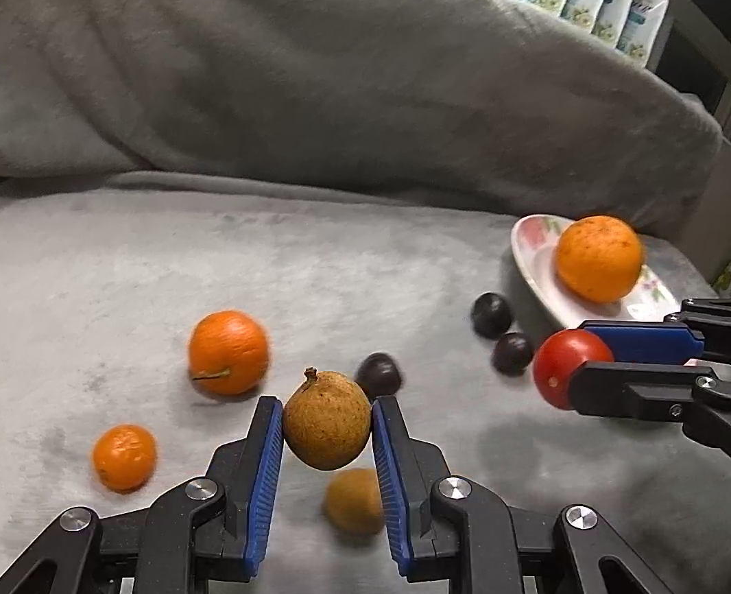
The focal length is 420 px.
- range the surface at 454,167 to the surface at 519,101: 8cm
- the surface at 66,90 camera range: 21cm
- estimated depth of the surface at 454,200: 37cm
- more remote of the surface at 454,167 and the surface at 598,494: The surface at 454,167
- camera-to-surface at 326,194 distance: 32cm
